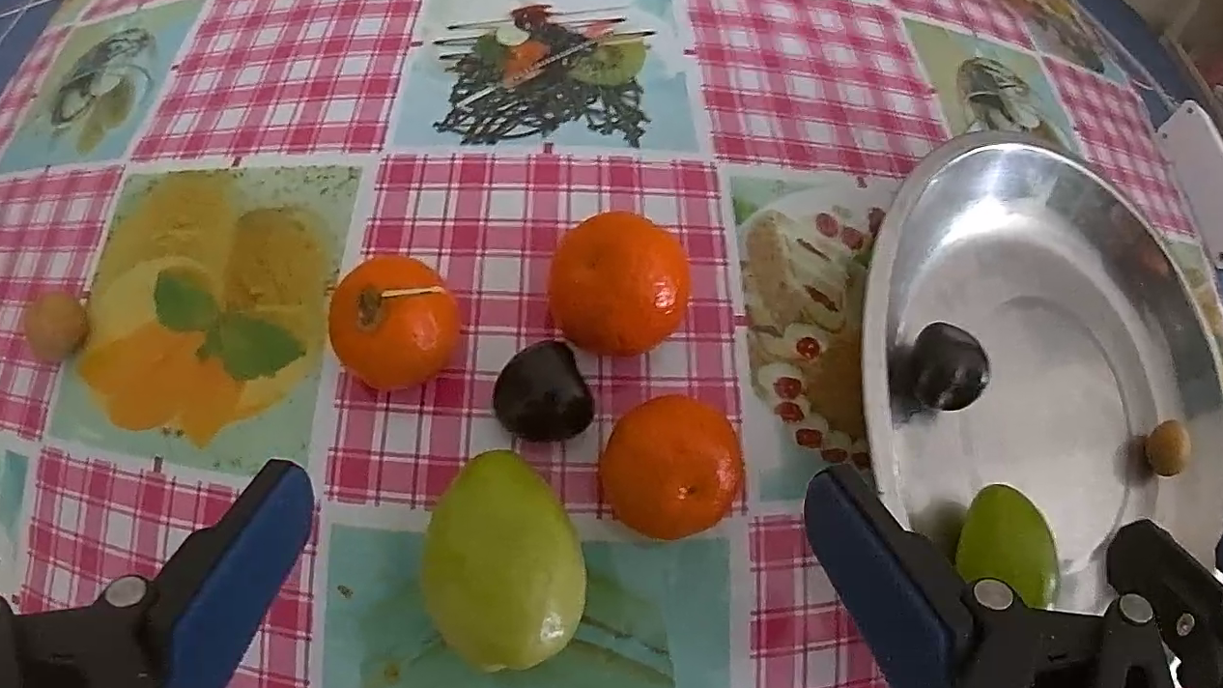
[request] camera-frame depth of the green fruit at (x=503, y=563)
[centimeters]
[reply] about 11.9 centimeters
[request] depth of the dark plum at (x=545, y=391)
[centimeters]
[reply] about 15.2 centimeters
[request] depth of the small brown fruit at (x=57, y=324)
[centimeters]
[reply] about 15.5 centimeters
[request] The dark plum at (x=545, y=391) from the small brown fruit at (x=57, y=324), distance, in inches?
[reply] about 6.9 inches
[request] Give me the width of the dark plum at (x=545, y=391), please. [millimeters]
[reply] about 26 millimeters
